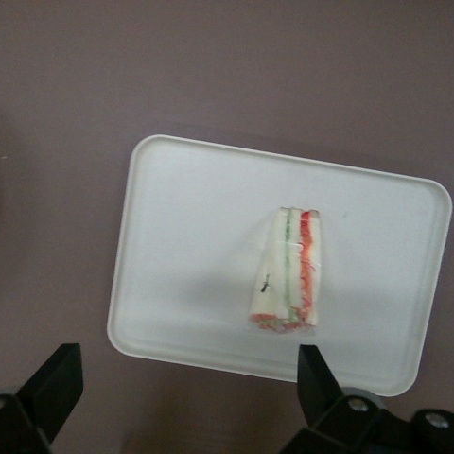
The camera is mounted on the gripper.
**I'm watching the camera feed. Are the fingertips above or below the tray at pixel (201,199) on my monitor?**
Below

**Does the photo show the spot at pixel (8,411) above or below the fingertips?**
Below

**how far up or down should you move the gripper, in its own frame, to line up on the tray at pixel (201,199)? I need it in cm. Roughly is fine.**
5 centimetres up

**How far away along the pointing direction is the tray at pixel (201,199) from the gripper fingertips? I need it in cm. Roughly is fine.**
Around 28 centimetres

